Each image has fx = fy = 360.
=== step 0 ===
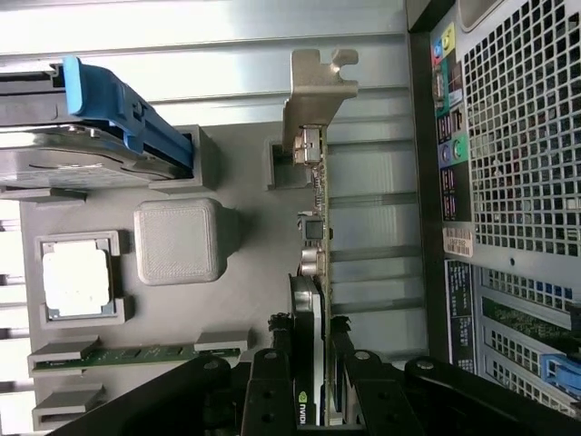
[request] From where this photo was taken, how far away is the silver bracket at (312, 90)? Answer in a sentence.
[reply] The camera is 0.122 m from the silver bracket at (312, 90).
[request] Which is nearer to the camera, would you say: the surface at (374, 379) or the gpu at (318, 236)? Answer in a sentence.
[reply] It looks like the surface at (374, 379) is nearer.
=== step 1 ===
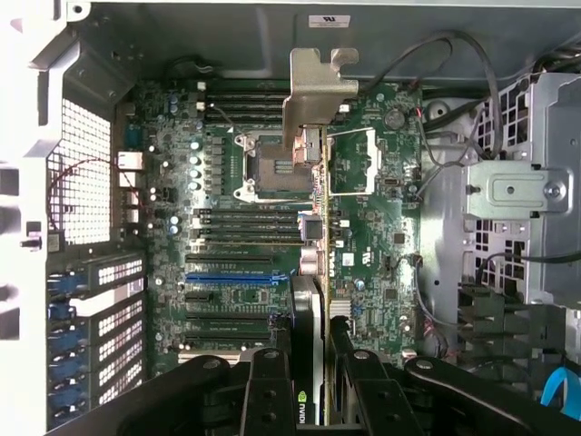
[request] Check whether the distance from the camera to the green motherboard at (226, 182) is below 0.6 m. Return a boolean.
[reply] True
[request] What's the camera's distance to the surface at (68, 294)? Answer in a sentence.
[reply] The surface at (68, 294) sits about 0.259 m away.
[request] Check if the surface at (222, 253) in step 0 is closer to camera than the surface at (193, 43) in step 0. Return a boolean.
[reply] True
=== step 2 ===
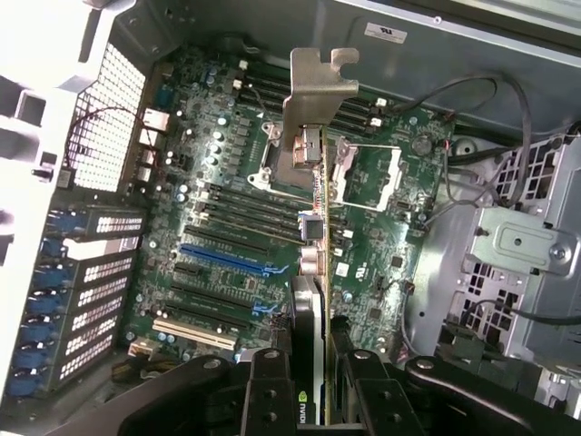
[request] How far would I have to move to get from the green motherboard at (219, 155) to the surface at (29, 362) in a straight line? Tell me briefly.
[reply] roughly 0.236 m
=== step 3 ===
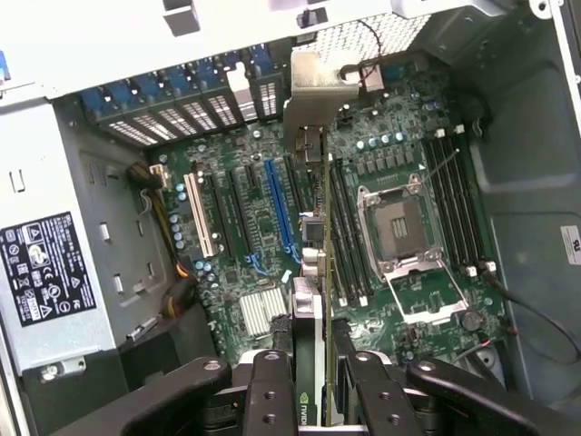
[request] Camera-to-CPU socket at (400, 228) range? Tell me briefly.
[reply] Around 0.372 m.
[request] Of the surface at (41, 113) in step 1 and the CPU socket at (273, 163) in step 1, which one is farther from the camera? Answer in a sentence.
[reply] The CPU socket at (273, 163) in step 1 is farther.
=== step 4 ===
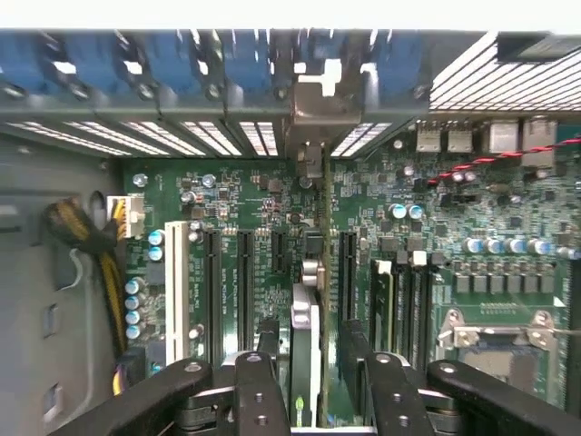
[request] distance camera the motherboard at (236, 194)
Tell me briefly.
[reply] Depth: 0.217 m.
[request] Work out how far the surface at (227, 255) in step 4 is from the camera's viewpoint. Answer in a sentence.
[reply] The camera is 0.218 m from the surface at (227, 255) in step 4.
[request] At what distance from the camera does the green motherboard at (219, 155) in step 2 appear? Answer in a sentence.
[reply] The camera is 0.371 m from the green motherboard at (219, 155) in step 2.
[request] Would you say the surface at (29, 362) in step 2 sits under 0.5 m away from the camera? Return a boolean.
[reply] True
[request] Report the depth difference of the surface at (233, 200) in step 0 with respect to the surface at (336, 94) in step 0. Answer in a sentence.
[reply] The surface at (233, 200) in step 0 sits 0.137 m further back.
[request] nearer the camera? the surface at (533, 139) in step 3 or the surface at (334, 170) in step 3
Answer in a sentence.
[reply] The closer one is the surface at (533, 139) in step 3.
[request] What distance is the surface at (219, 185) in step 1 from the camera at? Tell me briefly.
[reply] Looks like 0.371 m.
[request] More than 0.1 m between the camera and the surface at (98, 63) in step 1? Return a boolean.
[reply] True
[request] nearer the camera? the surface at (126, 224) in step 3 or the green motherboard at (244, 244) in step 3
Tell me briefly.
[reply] the surface at (126, 224) in step 3
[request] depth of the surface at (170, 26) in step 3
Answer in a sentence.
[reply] The camera is 0.360 m from the surface at (170, 26) in step 3.
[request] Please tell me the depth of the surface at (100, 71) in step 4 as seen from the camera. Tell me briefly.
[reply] 0.097 m from the camera.
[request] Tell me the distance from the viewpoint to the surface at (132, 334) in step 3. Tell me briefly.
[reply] 0.252 m or so.
